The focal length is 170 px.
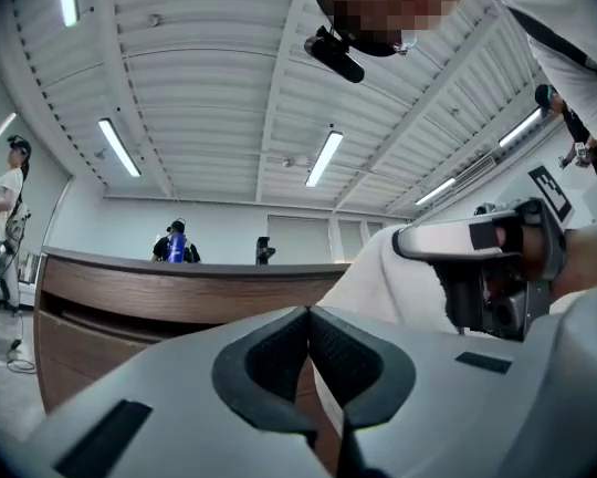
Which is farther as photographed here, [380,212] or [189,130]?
[380,212]

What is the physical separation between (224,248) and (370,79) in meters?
3.875

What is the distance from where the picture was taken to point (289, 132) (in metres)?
2.247

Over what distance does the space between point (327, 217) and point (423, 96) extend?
10.985ft

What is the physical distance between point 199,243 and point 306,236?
246.7 cm

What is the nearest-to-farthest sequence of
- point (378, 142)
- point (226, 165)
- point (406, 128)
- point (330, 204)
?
1. point (406, 128)
2. point (378, 142)
3. point (226, 165)
4. point (330, 204)

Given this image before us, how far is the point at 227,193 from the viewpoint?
11.684 ft

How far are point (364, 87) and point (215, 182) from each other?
3.171 meters

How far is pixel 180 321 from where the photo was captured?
0.156 metres

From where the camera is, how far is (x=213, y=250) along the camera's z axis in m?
3.364

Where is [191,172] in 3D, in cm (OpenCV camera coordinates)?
(-212.0, -128.3, 283.2)

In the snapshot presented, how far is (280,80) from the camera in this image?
4.566ft

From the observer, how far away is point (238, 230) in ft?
11.945

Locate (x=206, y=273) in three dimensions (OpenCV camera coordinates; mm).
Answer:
(-107, 41, 179)

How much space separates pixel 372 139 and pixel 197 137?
2.884 meters

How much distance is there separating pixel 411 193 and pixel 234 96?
14.582ft

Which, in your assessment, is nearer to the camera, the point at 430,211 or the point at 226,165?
the point at 226,165

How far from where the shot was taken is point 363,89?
5.174 feet

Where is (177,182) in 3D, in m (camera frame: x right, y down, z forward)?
(-2.608, -1.173, 3.023)

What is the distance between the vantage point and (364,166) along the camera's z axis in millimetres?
3024

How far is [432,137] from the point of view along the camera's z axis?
222.0 cm

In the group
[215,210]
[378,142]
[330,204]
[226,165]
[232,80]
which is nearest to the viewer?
[232,80]

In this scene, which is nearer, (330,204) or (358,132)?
(358,132)
